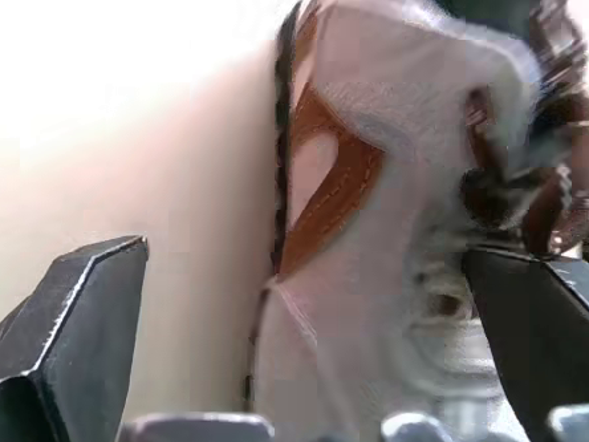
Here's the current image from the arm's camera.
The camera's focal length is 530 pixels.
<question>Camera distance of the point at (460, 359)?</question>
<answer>10.6 cm.</answer>
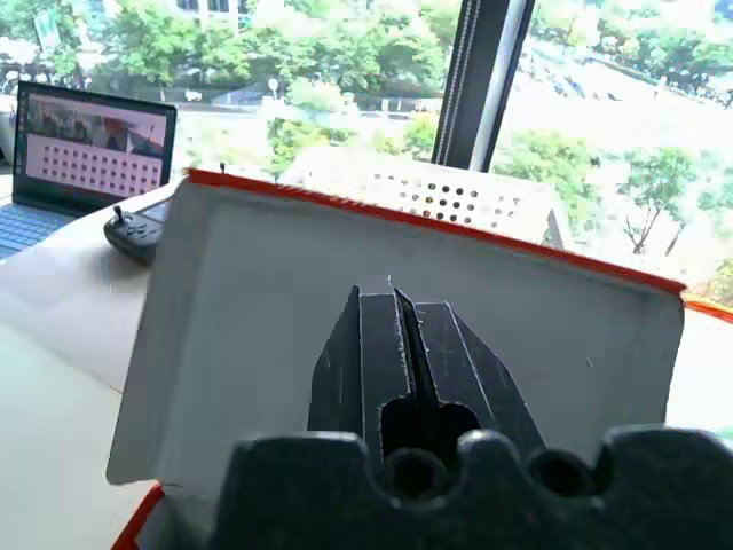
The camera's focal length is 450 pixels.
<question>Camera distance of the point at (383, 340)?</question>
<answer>7.5 cm.</answer>
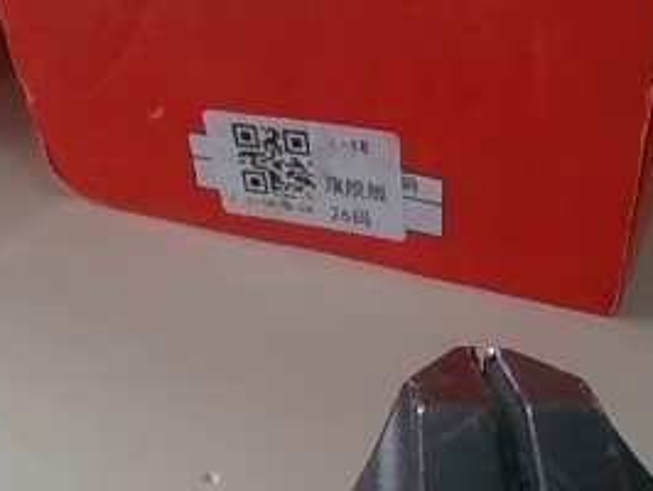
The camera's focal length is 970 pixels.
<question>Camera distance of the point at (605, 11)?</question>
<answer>16.9 cm.</answer>
